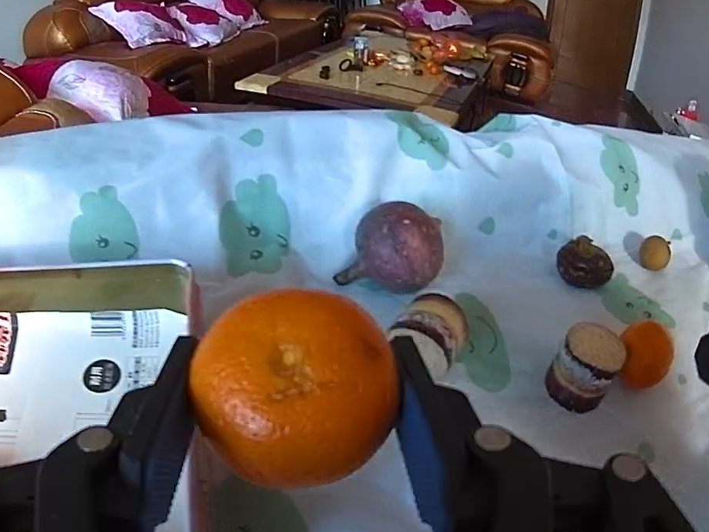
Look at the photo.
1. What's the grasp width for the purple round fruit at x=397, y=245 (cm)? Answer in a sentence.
A gripper closing on the purple round fruit at x=397, y=245 needs an opening of about 4.8cm.
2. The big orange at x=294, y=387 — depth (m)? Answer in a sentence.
The big orange at x=294, y=387 has a depth from the camera of 0.088m.
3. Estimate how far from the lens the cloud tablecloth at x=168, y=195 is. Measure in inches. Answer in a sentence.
The distance from the camera to the cloud tablecloth at x=168, y=195 is 10.5in.
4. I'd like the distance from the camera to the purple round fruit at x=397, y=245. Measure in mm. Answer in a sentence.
Relative to the camera, the purple round fruit at x=397, y=245 sits at a depth of 235mm.
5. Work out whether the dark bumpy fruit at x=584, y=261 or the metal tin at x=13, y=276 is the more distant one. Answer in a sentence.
Of the dark bumpy fruit at x=584, y=261 and the metal tin at x=13, y=276, the one sitting further away is the dark bumpy fruit.
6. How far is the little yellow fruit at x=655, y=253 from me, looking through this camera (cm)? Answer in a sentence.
The camera is separated from the little yellow fruit at x=655, y=253 by 26.8cm.
